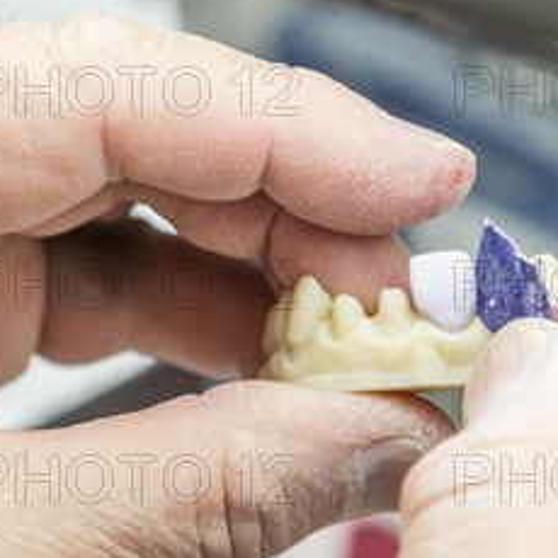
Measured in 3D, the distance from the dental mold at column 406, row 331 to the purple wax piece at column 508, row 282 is 1.8 cm.
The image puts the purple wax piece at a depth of 35.7 cm.
